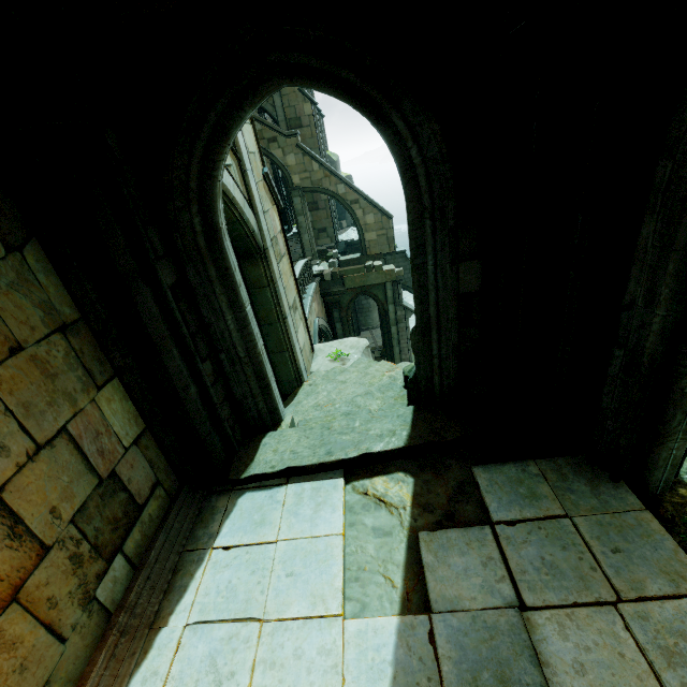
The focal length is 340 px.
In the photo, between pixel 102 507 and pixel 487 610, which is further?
pixel 102 507

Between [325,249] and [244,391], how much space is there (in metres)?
22.2

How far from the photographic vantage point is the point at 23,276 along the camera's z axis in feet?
9.84

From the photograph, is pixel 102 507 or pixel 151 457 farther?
pixel 151 457

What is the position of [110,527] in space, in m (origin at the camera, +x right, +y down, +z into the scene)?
(-2.38, 1.88, 3.51)

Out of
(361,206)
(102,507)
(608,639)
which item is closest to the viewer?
(608,639)

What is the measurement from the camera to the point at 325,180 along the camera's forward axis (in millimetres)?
21266

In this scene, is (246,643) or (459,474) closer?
(246,643)

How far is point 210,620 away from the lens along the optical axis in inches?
135

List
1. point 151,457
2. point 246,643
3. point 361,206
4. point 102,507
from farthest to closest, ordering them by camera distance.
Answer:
point 361,206, point 151,457, point 102,507, point 246,643

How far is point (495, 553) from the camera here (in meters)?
3.46

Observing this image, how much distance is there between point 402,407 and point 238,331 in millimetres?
3028

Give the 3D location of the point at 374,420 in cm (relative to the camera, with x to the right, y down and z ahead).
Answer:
(47, 118, 530)

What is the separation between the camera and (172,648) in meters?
3.26

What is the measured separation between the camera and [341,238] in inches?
1104

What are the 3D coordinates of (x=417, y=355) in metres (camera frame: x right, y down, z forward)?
(1.14, 0.19, 5.32)

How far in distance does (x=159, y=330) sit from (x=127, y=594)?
276 cm

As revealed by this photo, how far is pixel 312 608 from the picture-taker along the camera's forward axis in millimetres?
3354

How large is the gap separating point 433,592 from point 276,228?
8.78 metres

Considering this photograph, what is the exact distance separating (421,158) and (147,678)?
18.8 feet

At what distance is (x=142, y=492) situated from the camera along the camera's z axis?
4.02 meters

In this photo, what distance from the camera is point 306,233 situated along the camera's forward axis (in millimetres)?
22703

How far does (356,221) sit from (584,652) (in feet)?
73.2
